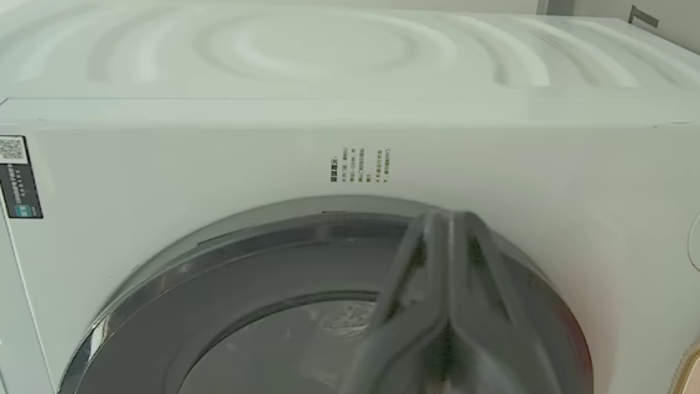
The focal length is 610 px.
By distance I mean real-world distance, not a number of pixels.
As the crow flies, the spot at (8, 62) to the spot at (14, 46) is 0.051 m.
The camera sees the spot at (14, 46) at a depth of 0.517 m.
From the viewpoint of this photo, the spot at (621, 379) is 0.523 m away.
